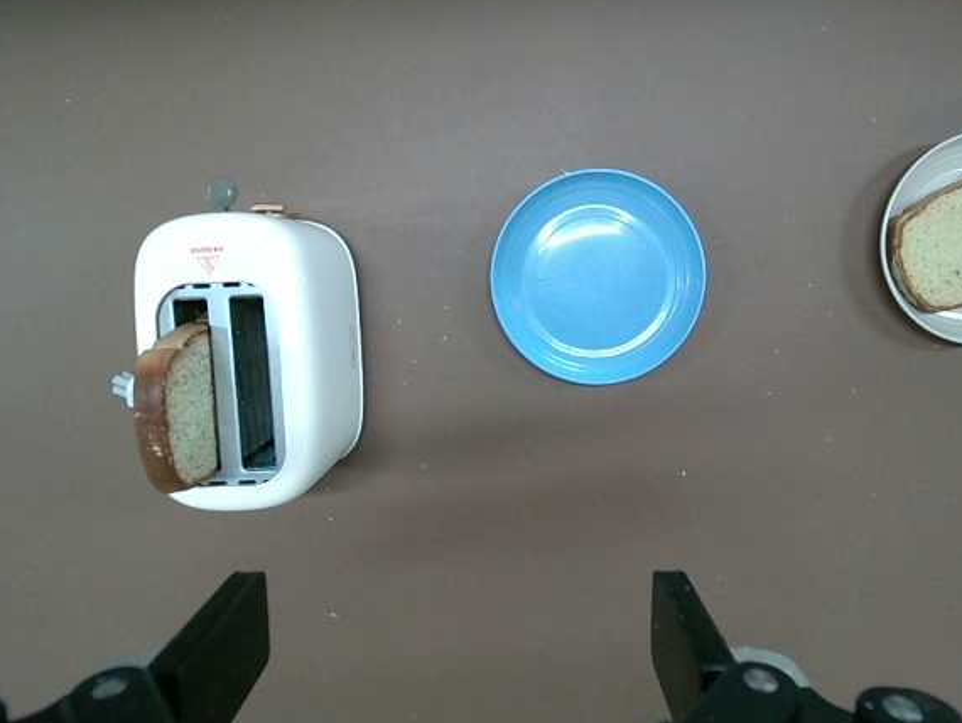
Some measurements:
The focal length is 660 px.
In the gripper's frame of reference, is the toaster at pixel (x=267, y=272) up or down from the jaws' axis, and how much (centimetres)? 8.2 centimetres up
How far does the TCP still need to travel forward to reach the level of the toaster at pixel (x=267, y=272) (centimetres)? Approx. 31.2 centimetres
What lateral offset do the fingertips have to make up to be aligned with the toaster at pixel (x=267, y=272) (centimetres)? 16.0 centimetres to the left
